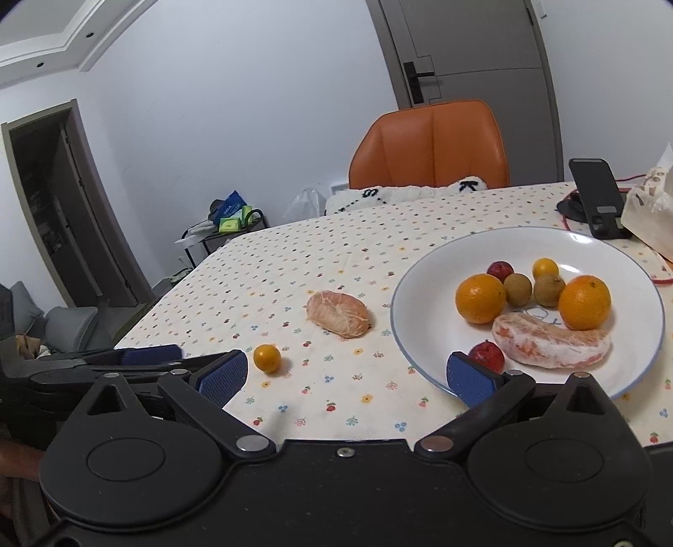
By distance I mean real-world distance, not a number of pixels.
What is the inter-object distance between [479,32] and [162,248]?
2.807 m

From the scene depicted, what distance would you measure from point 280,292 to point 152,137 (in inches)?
90.43

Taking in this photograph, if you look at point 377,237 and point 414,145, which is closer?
point 377,237

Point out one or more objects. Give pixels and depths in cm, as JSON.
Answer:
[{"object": "kumquat", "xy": [267, 358], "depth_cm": 24.4}]

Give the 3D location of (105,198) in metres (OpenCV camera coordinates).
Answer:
(-2.067, -0.681, 2.043)

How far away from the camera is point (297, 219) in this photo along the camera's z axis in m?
1.669

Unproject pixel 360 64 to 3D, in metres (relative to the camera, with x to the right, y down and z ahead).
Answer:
(0.072, -1.137, 1.395)

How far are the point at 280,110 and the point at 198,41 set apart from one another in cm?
82.1

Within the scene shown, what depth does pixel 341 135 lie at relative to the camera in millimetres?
1640

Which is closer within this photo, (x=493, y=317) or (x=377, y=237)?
(x=493, y=317)

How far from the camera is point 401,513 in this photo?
39 mm

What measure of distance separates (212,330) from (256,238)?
0.296 meters

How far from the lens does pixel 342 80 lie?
146.5cm

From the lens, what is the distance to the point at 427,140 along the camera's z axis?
0.786 meters

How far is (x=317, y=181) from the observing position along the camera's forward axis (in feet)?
5.968

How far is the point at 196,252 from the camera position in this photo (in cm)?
213.3

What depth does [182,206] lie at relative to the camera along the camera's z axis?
2128mm

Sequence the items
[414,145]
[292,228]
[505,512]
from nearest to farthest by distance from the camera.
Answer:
[505,512]
[292,228]
[414,145]
